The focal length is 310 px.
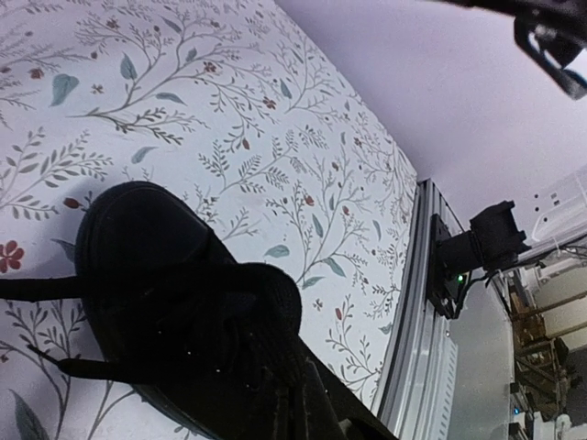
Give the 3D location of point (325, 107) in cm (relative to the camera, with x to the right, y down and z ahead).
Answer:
(4.7, -14.7, 40.8)

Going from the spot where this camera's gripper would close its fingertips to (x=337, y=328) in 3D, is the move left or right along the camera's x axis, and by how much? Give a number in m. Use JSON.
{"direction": "right", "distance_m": 0.039}

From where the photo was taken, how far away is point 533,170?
52.9 cm

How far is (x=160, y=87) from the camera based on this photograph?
0.23 m

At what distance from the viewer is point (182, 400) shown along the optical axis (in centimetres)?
12.2

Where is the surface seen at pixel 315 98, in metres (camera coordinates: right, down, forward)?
(0.034, -0.158, 0.402)

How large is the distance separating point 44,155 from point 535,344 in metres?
4.04

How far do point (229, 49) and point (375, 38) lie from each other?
0.31 m

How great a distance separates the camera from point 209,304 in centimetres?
13.6

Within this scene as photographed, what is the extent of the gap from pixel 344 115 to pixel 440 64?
230mm

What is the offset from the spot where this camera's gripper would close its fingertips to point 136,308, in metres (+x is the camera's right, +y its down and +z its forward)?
(-0.070, -0.010, 0.031)

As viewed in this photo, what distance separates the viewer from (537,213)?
0.32 metres

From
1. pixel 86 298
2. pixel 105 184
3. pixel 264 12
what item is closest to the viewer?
pixel 86 298

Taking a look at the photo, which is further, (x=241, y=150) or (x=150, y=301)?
(x=241, y=150)

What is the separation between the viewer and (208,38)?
0.30m

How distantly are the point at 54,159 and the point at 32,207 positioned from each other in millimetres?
34

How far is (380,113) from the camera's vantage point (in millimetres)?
568

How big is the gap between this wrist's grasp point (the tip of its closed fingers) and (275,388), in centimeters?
2.0

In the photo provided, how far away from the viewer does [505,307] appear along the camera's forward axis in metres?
0.74

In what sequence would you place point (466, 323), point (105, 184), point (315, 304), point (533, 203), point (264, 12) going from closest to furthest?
point (105, 184) → point (315, 304) → point (533, 203) → point (264, 12) → point (466, 323)

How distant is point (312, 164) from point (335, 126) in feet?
0.35

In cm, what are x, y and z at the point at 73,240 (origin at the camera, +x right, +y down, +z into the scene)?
(-11.8, 1.4, 14.2)

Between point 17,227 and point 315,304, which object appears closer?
point 17,227

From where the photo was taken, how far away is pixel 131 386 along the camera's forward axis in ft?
0.43

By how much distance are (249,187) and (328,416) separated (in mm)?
205

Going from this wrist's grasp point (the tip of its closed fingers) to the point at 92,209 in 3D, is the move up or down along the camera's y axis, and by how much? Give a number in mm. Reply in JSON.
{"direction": "up", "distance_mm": 55}

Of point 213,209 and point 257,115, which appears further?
point 257,115
